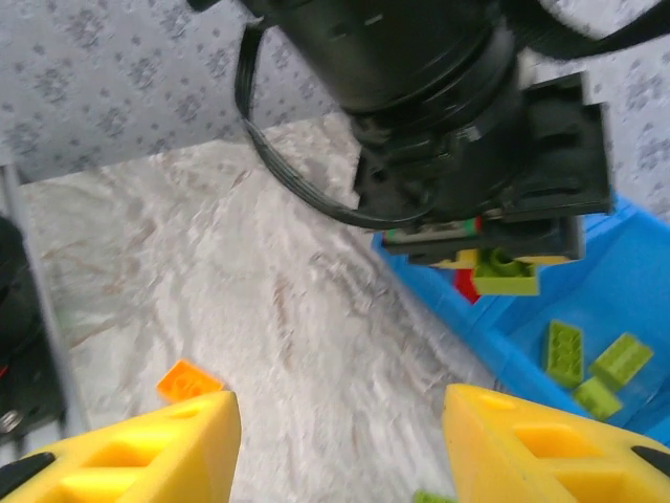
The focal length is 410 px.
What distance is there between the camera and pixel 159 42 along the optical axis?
574 millimetres

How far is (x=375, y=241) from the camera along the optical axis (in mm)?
469

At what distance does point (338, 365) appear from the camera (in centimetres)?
39.5

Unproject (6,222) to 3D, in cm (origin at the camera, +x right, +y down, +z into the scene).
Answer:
(-25.1, -2.2, 30.8)

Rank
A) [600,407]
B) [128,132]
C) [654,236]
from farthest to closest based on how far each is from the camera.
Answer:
[128,132] > [654,236] > [600,407]

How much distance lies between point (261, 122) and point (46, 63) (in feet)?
1.09

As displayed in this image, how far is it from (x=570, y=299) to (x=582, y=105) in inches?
15.59

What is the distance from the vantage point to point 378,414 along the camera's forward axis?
36.4 centimetres

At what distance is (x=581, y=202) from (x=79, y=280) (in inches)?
18.49

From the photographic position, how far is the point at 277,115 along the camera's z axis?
77.0cm

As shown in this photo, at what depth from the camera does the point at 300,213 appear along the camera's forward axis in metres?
0.55

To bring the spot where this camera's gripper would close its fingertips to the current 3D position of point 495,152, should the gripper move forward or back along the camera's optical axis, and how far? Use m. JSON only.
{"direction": "forward", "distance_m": 0.039}

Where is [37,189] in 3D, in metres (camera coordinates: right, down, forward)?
(-0.394, -0.083, 0.532)

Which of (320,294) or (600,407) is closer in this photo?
(600,407)

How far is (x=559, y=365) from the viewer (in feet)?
1.29

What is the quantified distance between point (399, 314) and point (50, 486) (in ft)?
1.33

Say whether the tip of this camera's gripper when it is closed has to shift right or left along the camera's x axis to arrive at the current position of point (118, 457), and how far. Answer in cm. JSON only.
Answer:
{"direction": "left", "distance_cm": 3.9}

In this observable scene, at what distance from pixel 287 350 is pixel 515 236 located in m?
0.29

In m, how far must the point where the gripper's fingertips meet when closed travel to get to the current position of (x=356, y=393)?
0.30

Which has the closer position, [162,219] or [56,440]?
[56,440]

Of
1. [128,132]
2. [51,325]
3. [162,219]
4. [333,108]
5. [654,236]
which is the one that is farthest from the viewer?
[333,108]

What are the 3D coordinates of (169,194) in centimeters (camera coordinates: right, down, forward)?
(-22.6, -7.8, 55.1)

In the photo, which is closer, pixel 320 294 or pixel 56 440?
pixel 56 440

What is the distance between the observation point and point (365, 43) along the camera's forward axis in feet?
0.32

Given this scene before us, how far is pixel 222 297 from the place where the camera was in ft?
1.44

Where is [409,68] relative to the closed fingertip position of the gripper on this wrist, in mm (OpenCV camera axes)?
(17, -81, 9)

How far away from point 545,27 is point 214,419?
125 mm
